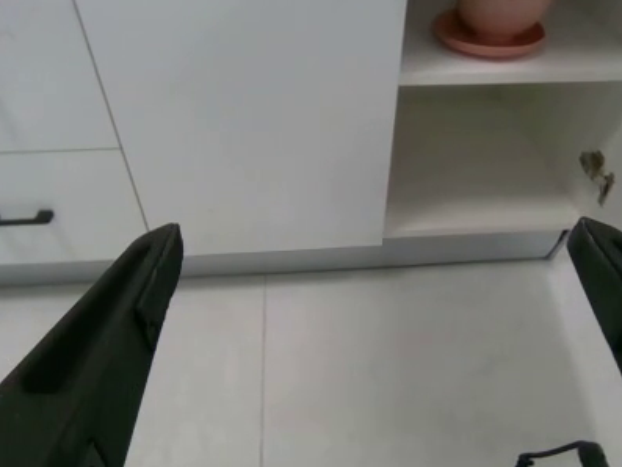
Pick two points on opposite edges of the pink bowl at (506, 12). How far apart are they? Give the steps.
True size: about 11.9 cm
Opposite edges: (459, 12), (544, 12)
Apparent size = 544 - 459 = 85 px
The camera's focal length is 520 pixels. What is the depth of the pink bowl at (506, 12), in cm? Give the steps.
Depth = focal length * true size / apparent size = 520 * 11.9 / 85 = 72.8 cm
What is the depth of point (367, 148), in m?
0.758
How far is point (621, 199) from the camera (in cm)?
82.5
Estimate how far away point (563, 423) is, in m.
0.785
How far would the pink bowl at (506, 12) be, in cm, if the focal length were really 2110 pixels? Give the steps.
Depth = focal length * true size / apparent size = 2110 * 11.9 / 85 = 295.4 cm
